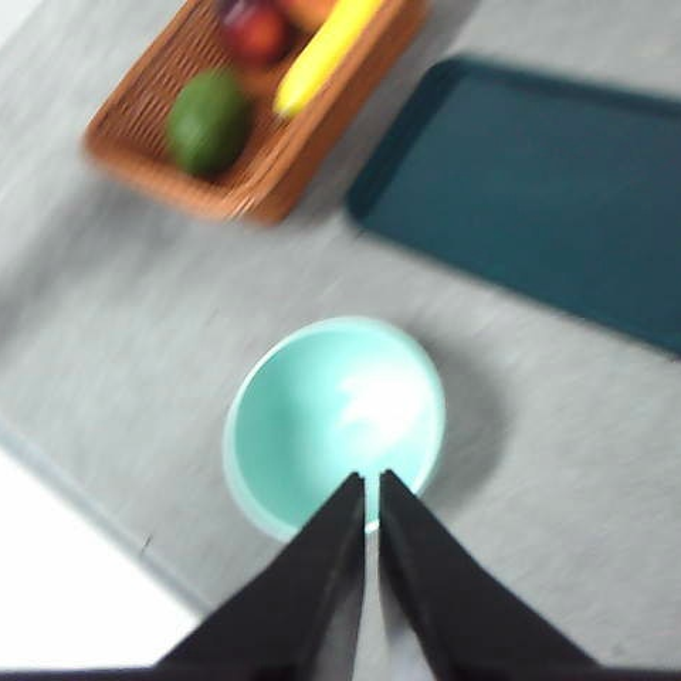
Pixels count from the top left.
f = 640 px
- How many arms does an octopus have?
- An octopus has eight arms.
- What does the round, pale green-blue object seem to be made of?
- Plastic
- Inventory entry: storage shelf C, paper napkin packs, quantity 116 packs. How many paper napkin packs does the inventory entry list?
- The entry lists 116 packs of paper napkins.
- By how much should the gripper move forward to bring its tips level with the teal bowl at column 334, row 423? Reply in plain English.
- Around 9.5 in forward.
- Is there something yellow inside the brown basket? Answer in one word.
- Yes
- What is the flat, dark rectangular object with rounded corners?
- A tray
